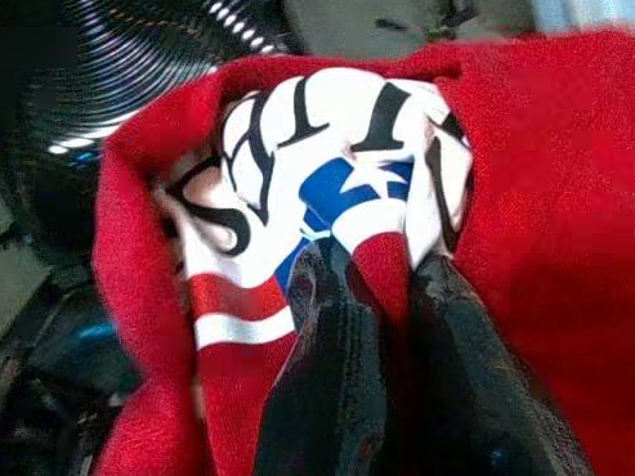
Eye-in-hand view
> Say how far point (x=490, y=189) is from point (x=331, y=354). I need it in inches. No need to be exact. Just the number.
2
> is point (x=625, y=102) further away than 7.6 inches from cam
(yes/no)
No.
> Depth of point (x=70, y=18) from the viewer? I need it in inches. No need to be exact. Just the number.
27
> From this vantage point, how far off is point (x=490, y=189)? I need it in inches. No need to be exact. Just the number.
4
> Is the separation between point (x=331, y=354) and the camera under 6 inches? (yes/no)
Yes.
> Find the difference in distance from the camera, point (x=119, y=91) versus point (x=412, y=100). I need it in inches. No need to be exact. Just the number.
23
